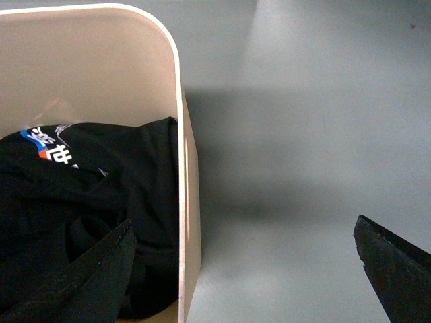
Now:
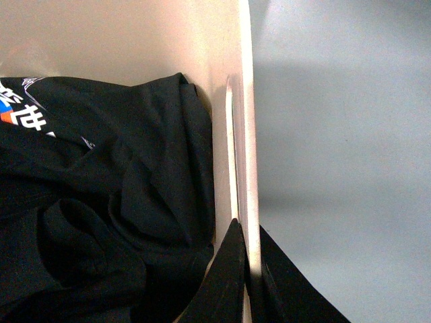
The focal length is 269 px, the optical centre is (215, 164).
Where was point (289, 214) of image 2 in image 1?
[286, 225]
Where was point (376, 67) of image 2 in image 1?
[368, 81]
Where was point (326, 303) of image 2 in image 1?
on the gripper
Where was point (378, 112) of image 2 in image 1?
[371, 125]
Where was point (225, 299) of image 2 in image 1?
on the gripper
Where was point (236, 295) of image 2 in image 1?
on the gripper
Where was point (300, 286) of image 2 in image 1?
on the gripper
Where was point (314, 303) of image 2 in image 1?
on the gripper
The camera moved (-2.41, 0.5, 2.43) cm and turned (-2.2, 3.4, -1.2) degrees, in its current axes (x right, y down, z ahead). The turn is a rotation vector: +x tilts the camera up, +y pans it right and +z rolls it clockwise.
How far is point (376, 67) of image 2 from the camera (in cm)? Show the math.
Match in image 1: (368, 81)
Lens distortion: small
Corrected for the turn = (368, 81) rotated by (2.2, -3.4, 1.2) degrees = (351, 75)
Parallax in x = 351 − 376 = -25 px
Pixels from centre = 351 − 215 = 136 px
Depth = (focal length × move right − pixels from centre × move ahead) / parallax = (269 × (-2.41) − 136 × 2.43) / (-25) = (-648.29 − 330.48) / (-25) = -978.77 / (-25) = 39.2 cm
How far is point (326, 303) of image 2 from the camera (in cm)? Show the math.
Match in image 1: it moves with the camera, so can't triangulate
Estimated depth ≈ 6.2 cm
